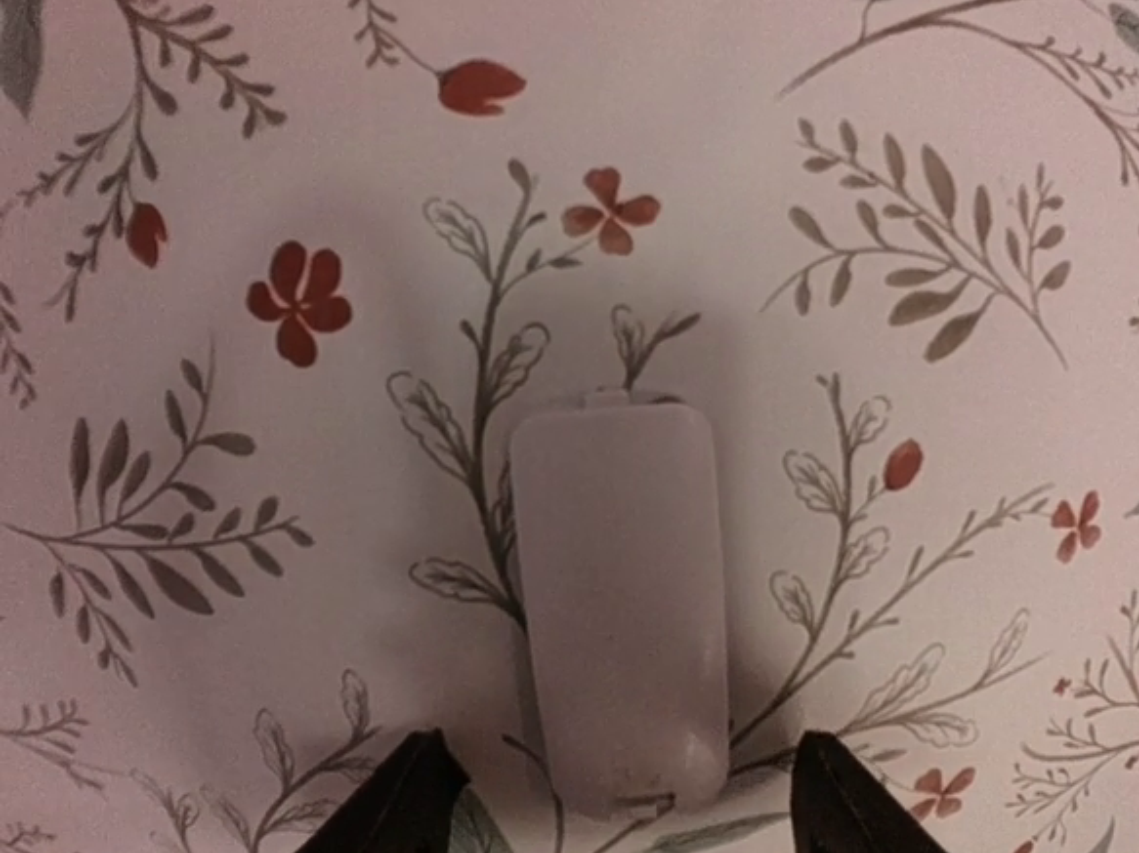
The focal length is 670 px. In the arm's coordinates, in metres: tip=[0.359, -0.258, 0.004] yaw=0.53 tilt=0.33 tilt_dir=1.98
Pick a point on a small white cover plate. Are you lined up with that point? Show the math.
Small white cover plate: pixel (620, 602)
Spot straight below the gripper: (621, 768)
Error right in the picture: about -0.001 m
Error up in the picture: about 0.028 m
Picture right, in the arm's axes = (cos(yaw), sin(yaw)) = (cos(0.53), sin(0.53)) = (0.863, 0.506)
Picture up, in the arm's axes = (-sin(yaw), cos(yaw)) = (-0.506, 0.863)
Move = error right * picture right + error up * picture up = -0.001 * (0.863, 0.506) + 0.028 * (-0.506, 0.863) = (-0.015, 0.024) m
Goal = tip + move = (0.359, -0.258) + (-0.015, 0.024) = (0.344, -0.234) m
Distance to move = sqrt((-0.015)^2 + 0.024^2) = 0.028 m
Lined up (within 0.02 m)? 0.028 >= 0.02, so no
